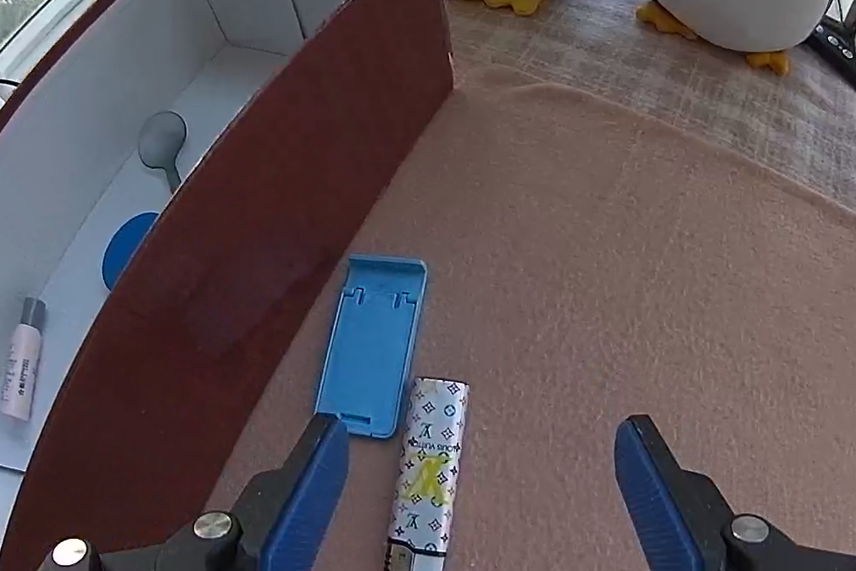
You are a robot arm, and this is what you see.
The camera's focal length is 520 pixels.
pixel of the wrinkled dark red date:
Not in this picture
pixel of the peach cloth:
(690, 293)
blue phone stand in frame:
Yes
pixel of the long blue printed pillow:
No long blue printed pillow in this image
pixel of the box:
(274, 226)
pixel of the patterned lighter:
(428, 483)
